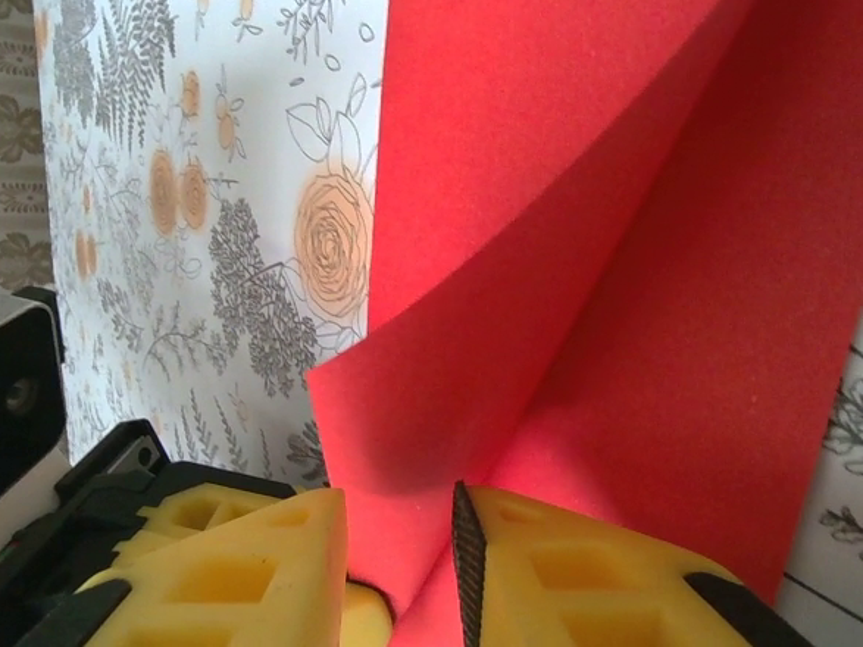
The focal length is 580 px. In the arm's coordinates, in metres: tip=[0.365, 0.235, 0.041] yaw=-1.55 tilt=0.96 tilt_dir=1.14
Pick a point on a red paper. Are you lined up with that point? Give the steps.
Red paper: at (537, 111)
Where the gripper would land if lowered vertically: (491, 480)
Offset right in the image ≈ 0.005 m
Offset up in the image ≈ 0.067 m
Image right, in the arm's axes = (cos(yaw), sin(yaw)) = (cos(-1.55), sin(-1.55)) = (0.021, -1.000)
Image up, in the arm's axes = (-sin(yaw), cos(yaw)) = (1.000, 0.021)
Move = offset right × image right + offset up × image up = 0.005 × (0.021, -1.000) + 0.067 × (1.000, 0.021) = (0.067, -0.004) m
Goal = tip + move = (0.365, 0.235) + (0.067, -0.004) = (0.432, 0.231) m
Distance to move = √(0.067² + (-0.004)²) = 0.067 m
Lined up (within 0.02 m)? 0.067 ≥ 0.02, so no
